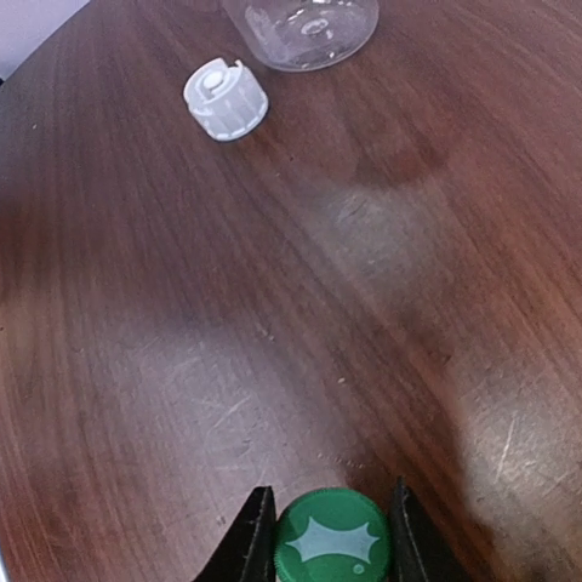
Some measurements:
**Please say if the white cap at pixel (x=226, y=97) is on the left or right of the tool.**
Left

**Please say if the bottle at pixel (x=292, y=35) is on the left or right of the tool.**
Left

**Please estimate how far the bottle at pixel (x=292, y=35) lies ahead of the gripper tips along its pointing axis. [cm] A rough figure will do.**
~13 centimeters

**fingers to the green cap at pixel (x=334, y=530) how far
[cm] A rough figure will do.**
~1 centimeter

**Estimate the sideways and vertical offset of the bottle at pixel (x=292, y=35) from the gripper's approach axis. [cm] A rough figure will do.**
Left 2 centimeters, up 13 centimeters

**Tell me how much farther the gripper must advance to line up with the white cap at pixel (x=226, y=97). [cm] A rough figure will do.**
~11 centimeters

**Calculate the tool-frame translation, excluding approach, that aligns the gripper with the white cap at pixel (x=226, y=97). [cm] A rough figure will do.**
Left 4 centimeters, up 10 centimeters

